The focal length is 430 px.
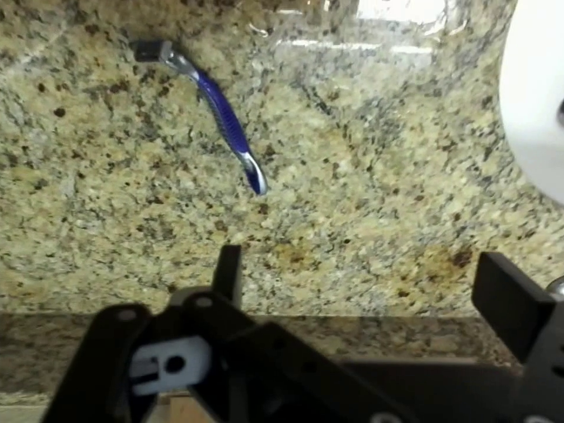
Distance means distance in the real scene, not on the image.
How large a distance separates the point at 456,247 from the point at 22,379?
361 millimetres

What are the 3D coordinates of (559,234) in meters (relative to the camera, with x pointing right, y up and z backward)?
(0.233, -0.020, -0.363)

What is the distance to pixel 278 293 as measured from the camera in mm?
385

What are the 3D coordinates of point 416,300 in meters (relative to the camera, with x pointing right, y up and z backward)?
(0.126, -0.083, -0.403)

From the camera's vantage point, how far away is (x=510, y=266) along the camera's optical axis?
14.3 centimetres

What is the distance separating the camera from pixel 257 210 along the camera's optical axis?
32.8 cm

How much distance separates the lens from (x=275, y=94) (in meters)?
0.274

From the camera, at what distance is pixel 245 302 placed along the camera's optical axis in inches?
15.32

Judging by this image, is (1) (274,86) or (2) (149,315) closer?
(2) (149,315)

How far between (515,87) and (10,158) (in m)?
0.339

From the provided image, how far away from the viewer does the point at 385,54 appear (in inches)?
10.33

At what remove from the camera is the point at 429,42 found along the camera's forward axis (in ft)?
0.853

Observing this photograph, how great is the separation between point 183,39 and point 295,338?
21.0 centimetres

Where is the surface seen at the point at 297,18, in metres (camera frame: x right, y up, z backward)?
(0.009, 0.110, -0.247)

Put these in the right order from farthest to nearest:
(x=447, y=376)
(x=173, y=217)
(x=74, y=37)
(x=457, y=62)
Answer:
(x=173, y=217)
(x=457, y=62)
(x=74, y=37)
(x=447, y=376)

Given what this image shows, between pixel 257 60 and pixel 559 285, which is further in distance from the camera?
pixel 559 285

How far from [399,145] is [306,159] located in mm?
66

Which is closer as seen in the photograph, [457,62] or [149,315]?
[149,315]

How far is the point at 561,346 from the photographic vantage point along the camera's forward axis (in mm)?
93

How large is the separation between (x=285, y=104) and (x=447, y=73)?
0.104 m

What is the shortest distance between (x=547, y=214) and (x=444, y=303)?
12.0 centimetres

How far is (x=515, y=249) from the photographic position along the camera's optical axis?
1.214 ft

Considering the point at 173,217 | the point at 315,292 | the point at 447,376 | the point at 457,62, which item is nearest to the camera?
the point at 447,376
